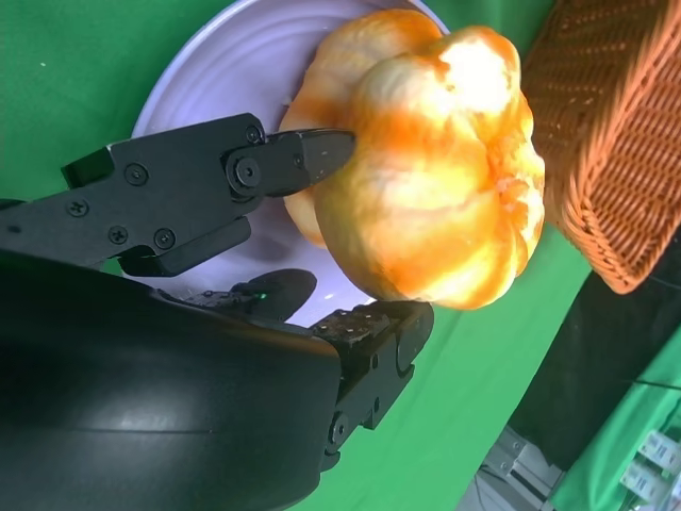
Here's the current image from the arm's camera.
Prompt: Of the two, the point at (381, 455) and the point at (520, 342), which is closest to the camera?
Response: the point at (381, 455)

Prompt: Need depth of the point at (160, 125) from the camera.
Response: 152 mm

Prompt: Depth of the point at (310, 262) from the viewer?
Response: 261 mm

Prompt: Estimate the camera's range to the point at (259, 161).
Response: 120 mm

Prompt: Determine the distance from the point at (125, 164) to the point at (520, 342).
Response: 413 mm

